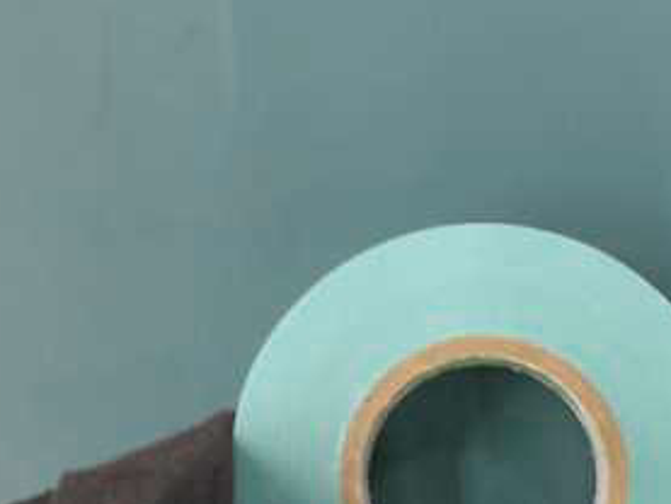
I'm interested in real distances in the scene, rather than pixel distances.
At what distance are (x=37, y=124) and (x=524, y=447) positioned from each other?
6.5 cm

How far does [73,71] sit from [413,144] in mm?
39

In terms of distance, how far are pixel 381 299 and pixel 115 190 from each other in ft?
0.12

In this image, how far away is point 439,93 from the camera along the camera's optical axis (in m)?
0.18

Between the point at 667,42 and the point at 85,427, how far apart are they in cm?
7.8

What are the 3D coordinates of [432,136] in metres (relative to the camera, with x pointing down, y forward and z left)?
(-0.013, 0.179, -0.011)

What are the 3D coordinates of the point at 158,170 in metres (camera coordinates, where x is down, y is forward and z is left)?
(-0.009, 0.179, 0.020)

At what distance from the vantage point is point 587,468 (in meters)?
0.17

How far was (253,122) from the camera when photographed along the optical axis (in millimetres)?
180

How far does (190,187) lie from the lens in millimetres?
179

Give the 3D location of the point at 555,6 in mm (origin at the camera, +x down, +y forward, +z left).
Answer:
(-28, 180, -25)

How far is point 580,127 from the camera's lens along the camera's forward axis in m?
0.18

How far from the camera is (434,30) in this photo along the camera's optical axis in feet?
0.59

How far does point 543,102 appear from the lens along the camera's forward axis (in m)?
0.18

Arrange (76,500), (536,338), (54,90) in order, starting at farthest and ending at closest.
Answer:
(54,90) > (536,338) > (76,500)

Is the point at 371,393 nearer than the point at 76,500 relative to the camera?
No

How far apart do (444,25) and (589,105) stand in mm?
19

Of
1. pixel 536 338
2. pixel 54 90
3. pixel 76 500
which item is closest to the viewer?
pixel 76 500

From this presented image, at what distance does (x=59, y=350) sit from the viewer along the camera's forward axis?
6.95 inches

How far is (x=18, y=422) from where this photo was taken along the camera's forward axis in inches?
6.90

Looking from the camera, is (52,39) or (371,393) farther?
(52,39)
